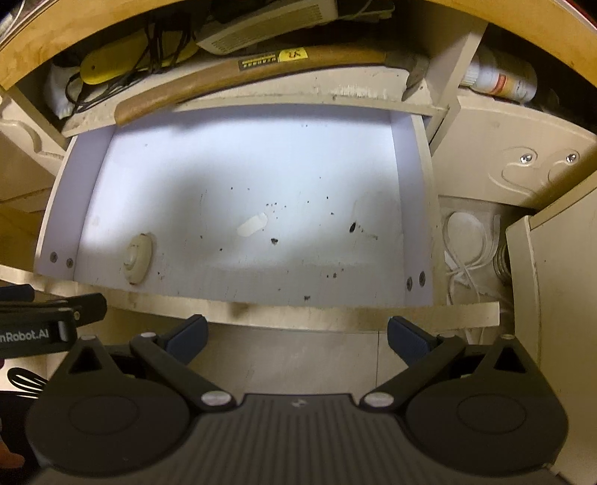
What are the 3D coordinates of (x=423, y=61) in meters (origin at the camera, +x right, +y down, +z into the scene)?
(0.124, -0.194, 0.212)

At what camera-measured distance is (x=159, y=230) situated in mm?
301

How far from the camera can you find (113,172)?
0.32 meters

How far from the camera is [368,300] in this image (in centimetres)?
27.7

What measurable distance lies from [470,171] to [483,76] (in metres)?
0.12

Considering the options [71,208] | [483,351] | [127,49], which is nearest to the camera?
[483,351]

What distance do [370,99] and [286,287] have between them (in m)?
0.20

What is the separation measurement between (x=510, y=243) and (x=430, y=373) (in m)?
0.38

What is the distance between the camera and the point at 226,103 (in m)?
0.24

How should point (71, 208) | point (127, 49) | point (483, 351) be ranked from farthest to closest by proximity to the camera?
point (71, 208)
point (127, 49)
point (483, 351)

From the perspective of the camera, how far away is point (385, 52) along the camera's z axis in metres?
0.22

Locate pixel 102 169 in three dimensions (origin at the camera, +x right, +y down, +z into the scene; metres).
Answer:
(-0.292, -0.126, 0.326)

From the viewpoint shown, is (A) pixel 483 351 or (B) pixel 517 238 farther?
(B) pixel 517 238

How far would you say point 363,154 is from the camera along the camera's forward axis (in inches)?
12.47

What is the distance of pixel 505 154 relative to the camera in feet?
0.75

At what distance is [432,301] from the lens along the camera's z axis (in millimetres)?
211

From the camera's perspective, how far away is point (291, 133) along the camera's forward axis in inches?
12.88

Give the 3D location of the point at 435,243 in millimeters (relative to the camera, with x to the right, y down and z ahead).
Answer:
(115, -10, 218)

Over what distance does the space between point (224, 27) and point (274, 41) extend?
0.06 meters

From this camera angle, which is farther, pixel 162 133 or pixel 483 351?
pixel 162 133

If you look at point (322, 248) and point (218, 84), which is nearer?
point (218, 84)

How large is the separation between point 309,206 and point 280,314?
0.468 ft

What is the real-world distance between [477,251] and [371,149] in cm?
23.2
